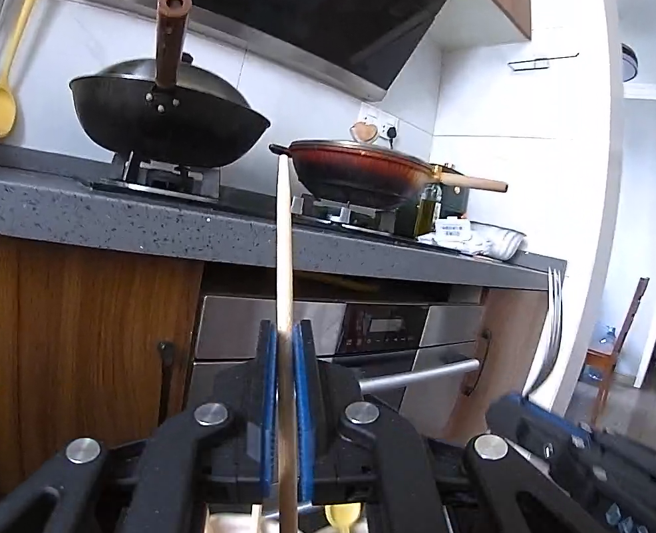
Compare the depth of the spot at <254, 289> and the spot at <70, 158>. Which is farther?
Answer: The spot at <70, 158>
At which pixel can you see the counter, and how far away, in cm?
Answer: <21, 199>, 25 centimeters
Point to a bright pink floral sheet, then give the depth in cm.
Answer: I don't see a bright pink floral sheet.
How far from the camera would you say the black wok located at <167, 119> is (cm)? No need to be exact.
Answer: Roughly 51 centimeters
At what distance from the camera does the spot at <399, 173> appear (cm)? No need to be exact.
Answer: Roughly 80 centimeters
